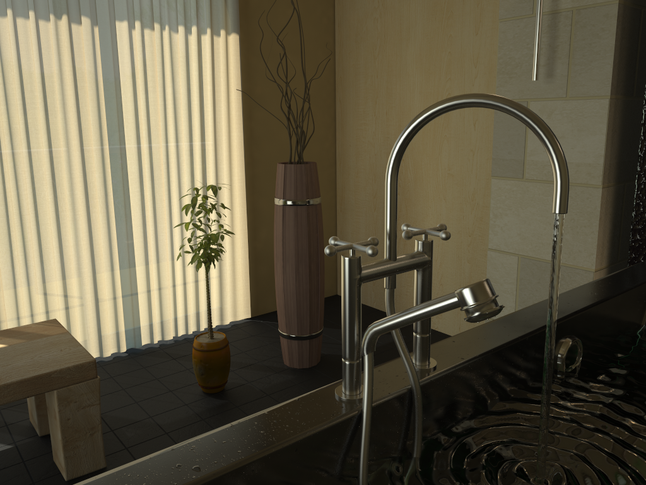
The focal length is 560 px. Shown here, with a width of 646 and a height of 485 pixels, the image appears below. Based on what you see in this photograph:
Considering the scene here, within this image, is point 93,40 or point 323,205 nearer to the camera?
point 93,40

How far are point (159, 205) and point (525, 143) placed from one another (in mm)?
1774

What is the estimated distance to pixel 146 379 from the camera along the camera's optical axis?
259 centimetres

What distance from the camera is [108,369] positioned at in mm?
2700

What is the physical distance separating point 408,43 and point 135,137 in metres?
1.51

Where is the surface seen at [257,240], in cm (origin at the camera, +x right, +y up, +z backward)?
(-39, -4, -333)

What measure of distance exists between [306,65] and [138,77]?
3.49ft

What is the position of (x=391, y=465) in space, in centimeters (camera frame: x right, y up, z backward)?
(11, -37, -88)

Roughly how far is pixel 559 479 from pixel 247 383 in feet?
6.11

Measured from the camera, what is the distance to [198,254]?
2296 mm

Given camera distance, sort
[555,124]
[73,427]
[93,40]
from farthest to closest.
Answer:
[93,40] → [555,124] → [73,427]

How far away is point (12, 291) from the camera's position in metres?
2.51

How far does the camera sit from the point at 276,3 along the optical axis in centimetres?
317

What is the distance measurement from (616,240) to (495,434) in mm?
1457

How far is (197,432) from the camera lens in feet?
7.04

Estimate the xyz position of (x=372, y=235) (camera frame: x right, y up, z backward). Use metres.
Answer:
(0.30, -0.01, -3.44)

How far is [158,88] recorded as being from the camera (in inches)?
109

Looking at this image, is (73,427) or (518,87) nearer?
(73,427)

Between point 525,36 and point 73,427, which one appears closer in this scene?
point 73,427

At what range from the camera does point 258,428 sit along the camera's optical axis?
0.79 meters

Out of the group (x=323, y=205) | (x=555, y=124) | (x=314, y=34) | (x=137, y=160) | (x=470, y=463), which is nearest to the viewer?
(x=470, y=463)

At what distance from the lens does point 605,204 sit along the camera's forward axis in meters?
2.02

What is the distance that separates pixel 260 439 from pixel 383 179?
104 inches
